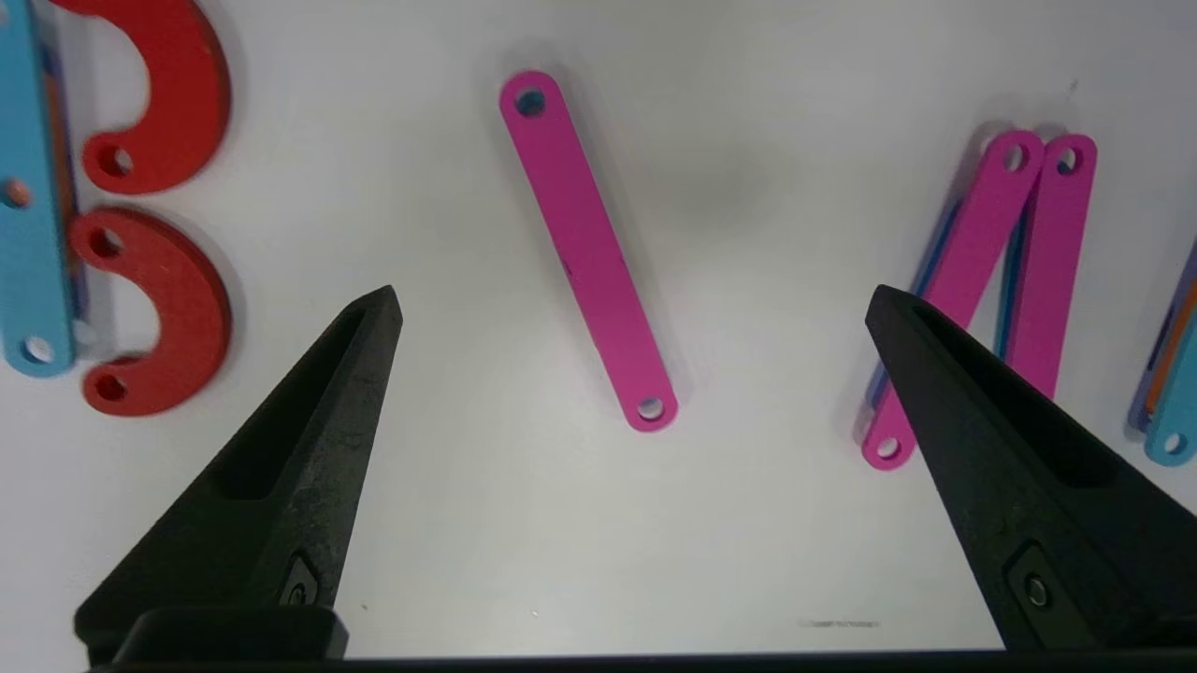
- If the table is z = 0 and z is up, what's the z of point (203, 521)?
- 146 millimeters
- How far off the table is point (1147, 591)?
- 163 millimeters
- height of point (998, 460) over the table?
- 141 millimeters
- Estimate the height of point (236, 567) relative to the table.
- 152 millimeters
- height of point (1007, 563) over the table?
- 145 millimeters
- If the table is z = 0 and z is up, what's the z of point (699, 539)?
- 0 millimeters
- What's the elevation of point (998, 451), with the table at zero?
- 141 millimeters
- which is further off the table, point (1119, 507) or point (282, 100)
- Point (1119, 507)
